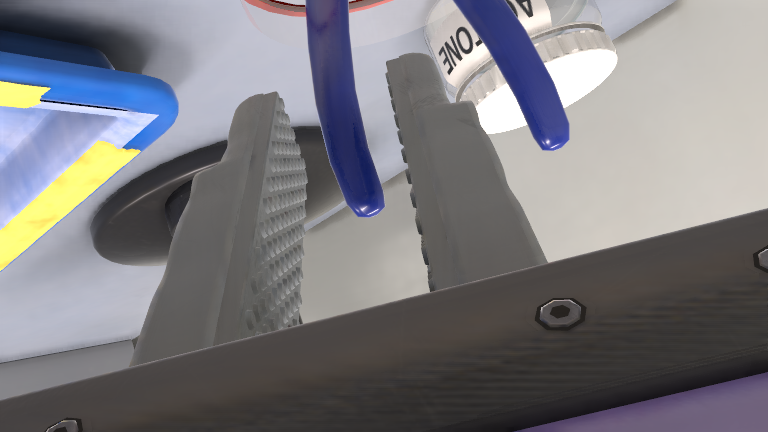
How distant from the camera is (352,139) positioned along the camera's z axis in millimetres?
191

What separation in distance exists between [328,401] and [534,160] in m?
0.542

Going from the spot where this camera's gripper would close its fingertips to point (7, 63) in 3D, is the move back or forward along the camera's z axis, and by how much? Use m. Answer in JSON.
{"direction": "forward", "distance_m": 0.069}

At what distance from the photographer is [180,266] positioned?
11.7 cm

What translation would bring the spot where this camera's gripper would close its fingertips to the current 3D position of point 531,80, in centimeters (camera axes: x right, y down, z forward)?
(4.9, -1.2, 1.3)

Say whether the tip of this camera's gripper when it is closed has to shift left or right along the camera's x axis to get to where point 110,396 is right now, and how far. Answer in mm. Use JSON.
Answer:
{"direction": "left", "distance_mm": 18}

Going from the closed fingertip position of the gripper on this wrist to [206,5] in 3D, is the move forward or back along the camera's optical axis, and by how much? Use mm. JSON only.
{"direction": "forward", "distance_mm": 134}

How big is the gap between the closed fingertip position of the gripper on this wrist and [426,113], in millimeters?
46

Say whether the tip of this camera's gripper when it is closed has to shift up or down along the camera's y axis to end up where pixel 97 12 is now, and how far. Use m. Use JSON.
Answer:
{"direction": "up", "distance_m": 0.058}

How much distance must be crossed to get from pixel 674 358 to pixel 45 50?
291 mm

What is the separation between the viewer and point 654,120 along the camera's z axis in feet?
1.750

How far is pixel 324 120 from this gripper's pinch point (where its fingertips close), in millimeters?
10

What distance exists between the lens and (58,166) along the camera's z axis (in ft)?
1.130

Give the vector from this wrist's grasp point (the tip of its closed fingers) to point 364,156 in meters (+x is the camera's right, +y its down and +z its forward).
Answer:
(0.005, 0.009, 0.007)

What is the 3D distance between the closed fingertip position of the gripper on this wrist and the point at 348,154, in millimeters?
11

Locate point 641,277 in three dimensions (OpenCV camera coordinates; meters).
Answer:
(0.025, 0.006, 0.071)

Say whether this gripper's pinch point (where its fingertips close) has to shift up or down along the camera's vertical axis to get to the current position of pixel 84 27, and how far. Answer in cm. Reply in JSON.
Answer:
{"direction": "up", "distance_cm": 5.3}

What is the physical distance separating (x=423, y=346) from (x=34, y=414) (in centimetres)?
4.2

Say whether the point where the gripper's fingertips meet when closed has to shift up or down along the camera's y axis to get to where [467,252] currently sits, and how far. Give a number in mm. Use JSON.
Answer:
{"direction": "down", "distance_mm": 29}

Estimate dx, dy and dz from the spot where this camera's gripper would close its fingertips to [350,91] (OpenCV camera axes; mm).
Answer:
(1, -9, 10)
